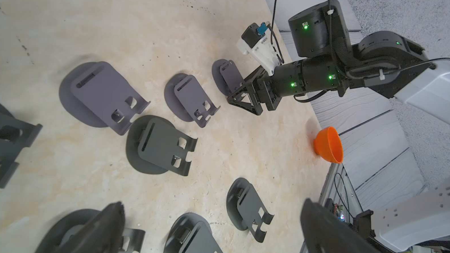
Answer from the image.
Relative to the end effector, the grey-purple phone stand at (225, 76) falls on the right.
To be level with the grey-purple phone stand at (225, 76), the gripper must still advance 12.8 in.
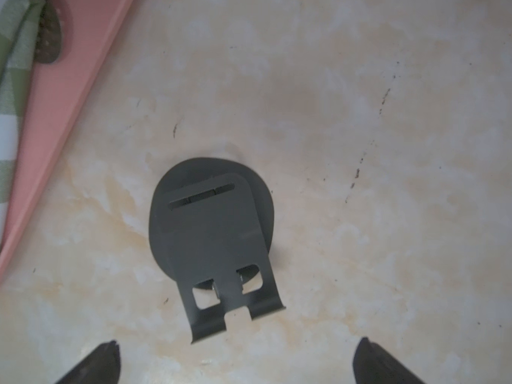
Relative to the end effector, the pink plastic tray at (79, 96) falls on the left.
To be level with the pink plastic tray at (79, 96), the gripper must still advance 3.8 in.
